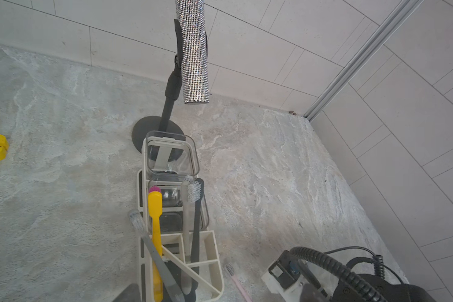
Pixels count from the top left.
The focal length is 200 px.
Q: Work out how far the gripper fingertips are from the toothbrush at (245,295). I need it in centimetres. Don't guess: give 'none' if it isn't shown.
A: About 28.5cm.
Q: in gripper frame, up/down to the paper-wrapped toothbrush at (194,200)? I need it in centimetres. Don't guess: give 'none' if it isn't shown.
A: none
